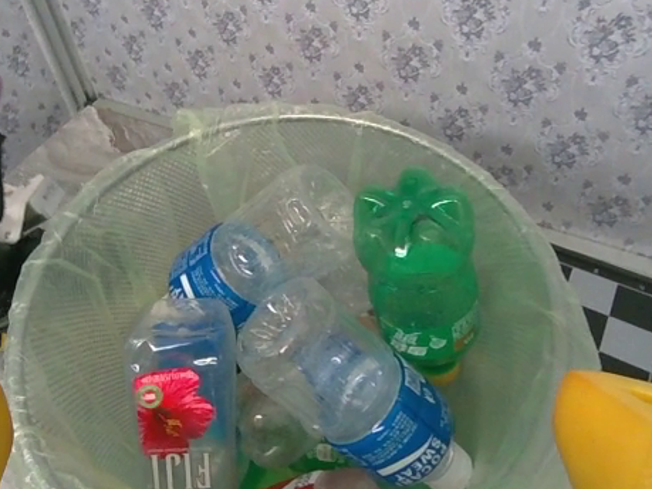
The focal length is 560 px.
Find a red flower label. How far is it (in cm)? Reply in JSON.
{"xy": [175, 415], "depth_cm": 28.7}
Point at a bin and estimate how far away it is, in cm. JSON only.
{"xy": [98, 269], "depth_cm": 33.0}
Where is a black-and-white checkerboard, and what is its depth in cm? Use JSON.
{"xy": [635, 313], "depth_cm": 49.7}
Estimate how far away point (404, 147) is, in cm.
33.8
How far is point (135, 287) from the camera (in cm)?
36.7
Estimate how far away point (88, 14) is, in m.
0.80
